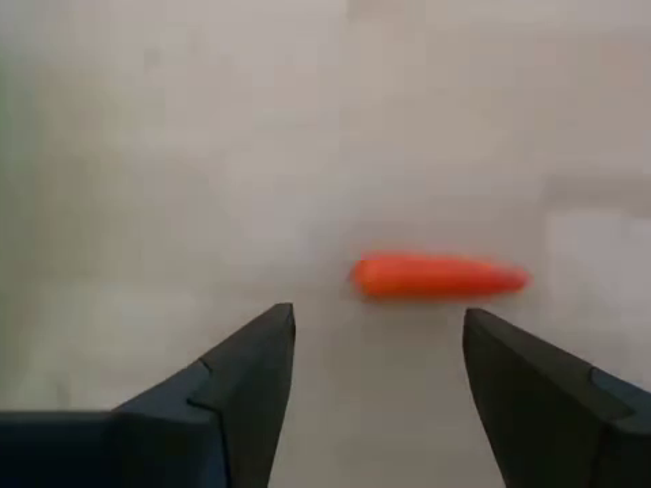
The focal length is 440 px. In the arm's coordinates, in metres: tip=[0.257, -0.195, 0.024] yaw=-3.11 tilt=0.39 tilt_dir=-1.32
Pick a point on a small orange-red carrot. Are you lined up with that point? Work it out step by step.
Small orange-red carrot: at (391, 275)
Where the gripper would land: (383, 307)
Offset right in the image ≈ 0.002 m
Offset up in the image ≈ 0.011 m
Image right, in the arm's axes = (cos(yaw), sin(yaw)) = (cos(-3.11), sin(-3.11)) = (-1.000, -0.032)
Image up, in the arm's axes = (-sin(yaw), cos(yaw)) = (0.032, -1.000)
Move = offset right × image right + offset up × image up = 0.002 × (-1.000, -0.032) + 0.011 × (0.032, -1.000) = (-0.002, -0.011) m
New position = tip + move = (0.257, -0.195) + (-0.002, -0.011) = (0.255, -0.206) m
Length of the move = √((-0.002)² + (-0.011)²) = 0.011 m
Lined up (within 0.02 m)? 0.011 < 0.02, so yes
